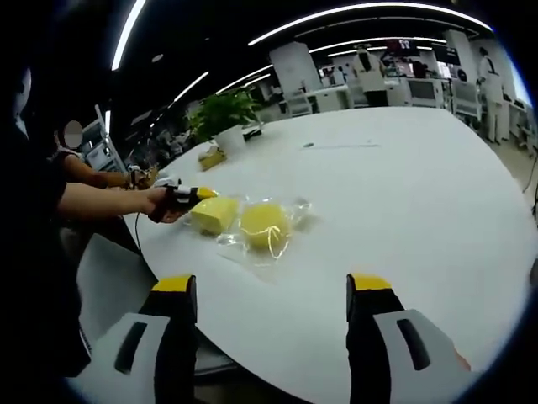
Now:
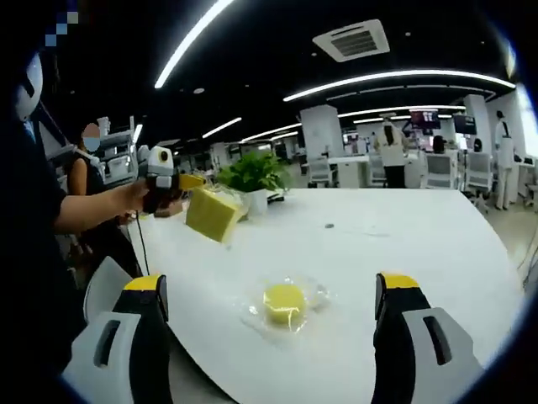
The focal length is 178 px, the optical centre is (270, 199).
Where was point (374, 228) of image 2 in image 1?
[356, 140]
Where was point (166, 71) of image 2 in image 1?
[119, 49]
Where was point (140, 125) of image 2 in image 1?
[109, 111]
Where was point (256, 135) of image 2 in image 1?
[228, 85]
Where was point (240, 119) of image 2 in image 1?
[208, 73]
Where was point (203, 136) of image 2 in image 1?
[174, 100]
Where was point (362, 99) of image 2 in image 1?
[332, 33]
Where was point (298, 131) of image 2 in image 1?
[271, 72]
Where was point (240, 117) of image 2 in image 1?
[207, 71]
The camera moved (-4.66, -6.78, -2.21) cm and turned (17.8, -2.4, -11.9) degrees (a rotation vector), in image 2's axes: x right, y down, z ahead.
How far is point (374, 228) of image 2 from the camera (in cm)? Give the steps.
Match in image 1: (356, 140)
Lens distortion: too large to triangulate
Depth: about 53.4 cm
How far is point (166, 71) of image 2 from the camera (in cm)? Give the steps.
Match in image 1: (119, 49)
Lens distortion: too large to triangulate
Depth: about 169.8 cm
